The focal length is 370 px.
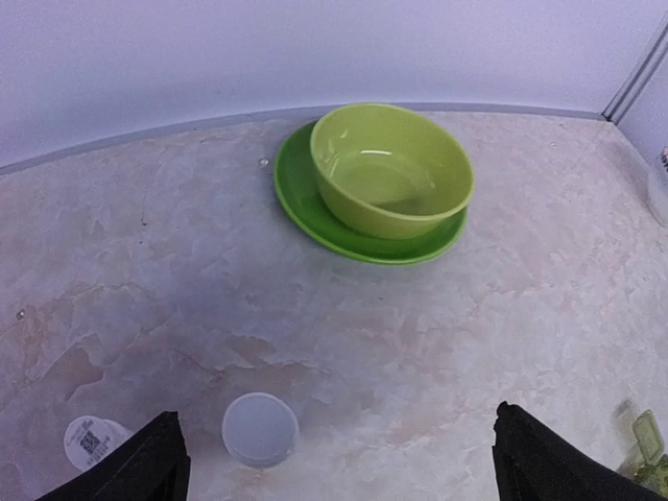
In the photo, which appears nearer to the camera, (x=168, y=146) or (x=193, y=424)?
(x=193, y=424)

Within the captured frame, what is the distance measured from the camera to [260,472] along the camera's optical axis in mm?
166

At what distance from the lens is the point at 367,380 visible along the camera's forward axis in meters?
0.205

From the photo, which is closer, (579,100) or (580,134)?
(580,134)

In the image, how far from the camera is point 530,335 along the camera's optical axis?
240 mm

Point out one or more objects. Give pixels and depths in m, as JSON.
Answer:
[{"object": "lime green bowl", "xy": [391, 167], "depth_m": 0.280}, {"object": "flat round white cap", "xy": [259, 428], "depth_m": 0.128}, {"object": "green plate", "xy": [303, 204], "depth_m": 0.250}, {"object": "small white bottle", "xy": [89, 440], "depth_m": 0.116}]

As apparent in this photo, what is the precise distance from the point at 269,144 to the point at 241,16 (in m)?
0.115

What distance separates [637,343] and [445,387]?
0.704 feet

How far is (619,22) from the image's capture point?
35.8 centimetres

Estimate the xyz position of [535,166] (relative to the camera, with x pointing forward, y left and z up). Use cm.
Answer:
(35.9, -22.1, 9.3)

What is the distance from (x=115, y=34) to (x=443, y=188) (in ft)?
0.945

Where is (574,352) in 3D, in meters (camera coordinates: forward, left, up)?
(0.237, -0.186, -0.078)

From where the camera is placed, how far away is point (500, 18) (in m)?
0.327

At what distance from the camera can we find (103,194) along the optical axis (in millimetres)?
243

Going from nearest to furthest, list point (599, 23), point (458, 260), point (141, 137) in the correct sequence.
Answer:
1. point (458, 260)
2. point (141, 137)
3. point (599, 23)

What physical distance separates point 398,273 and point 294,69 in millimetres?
218

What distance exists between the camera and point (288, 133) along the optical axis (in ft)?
1.020

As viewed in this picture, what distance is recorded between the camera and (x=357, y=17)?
0.292 m
